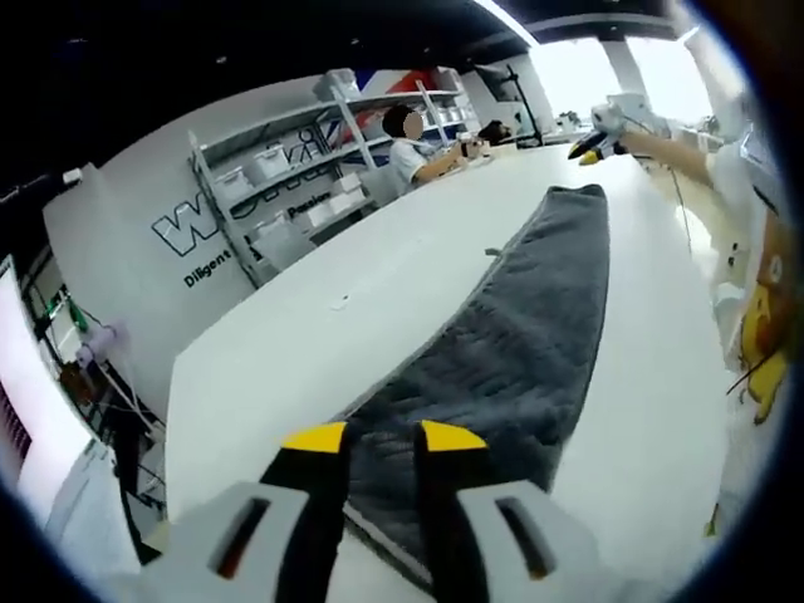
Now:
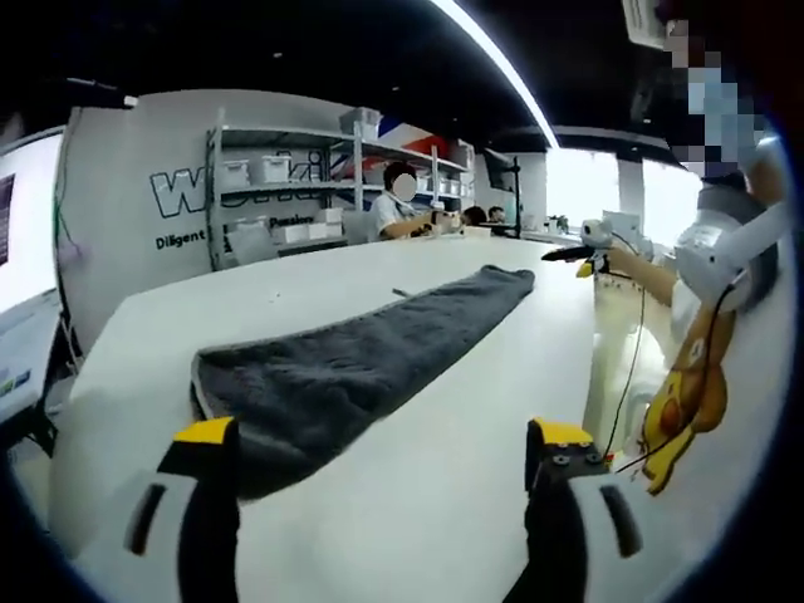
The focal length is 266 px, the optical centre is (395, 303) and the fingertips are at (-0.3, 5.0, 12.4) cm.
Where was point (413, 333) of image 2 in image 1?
[544, 307]
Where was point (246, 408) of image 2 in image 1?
[413, 499]
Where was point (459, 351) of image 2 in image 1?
[600, 315]
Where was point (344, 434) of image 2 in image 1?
[546, 483]
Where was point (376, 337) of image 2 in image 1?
[509, 329]
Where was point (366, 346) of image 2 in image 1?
[508, 348]
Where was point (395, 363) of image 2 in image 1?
[556, 365]
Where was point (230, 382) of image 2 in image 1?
[369, 464]
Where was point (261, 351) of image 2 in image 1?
[381, 399]
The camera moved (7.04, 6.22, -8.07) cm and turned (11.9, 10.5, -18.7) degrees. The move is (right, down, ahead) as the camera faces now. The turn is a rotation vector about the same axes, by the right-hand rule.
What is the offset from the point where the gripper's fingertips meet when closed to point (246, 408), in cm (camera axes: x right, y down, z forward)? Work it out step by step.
Same point in image 1: (413, 499)
Lens distortion: too large to triangulate
Depth: about 18.6 cm
Right of the camera: about -12.6 cm
Down from the camera: about 8.9 cm
Offset = (right, down, depth) - fingertips = (-12.6, 8.9, 18.6) - (-0.3, 5.0, 12.4) = (-12.3, 3.9, 6.2) cm
If I closed now, would that point be between the fingertips? no
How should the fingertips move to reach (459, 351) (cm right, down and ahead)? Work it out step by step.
Same point in image 1: (600, 315)
Lens distortion: too large to triangulate
Depth: about 31.8 cm
Right of the camera: about 7.9 cm
Down from the camera: about 5.9 cm
Offset = (right, down, depth) - fingertips = (7.9, 5.9, 31.8) - (-0.3, 5.0, 12.4) = (8.2, 0.9, 19.4) cm
If I closed now, would that point be between the fingertips? no
